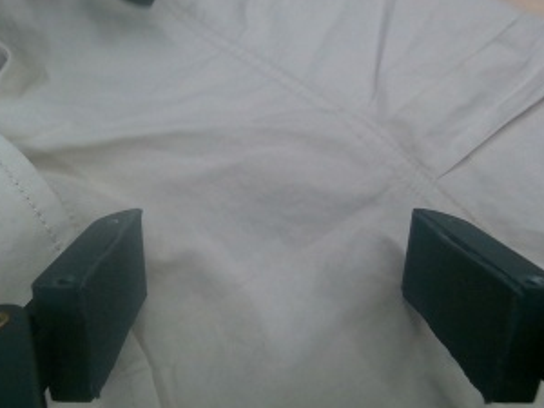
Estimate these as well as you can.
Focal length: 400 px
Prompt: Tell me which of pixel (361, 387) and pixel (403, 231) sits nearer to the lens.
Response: Pixel (361, 387)

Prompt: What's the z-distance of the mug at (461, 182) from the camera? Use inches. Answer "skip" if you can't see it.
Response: skip

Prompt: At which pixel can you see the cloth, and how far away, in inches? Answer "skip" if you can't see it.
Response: (267, 145), 5.3 inches

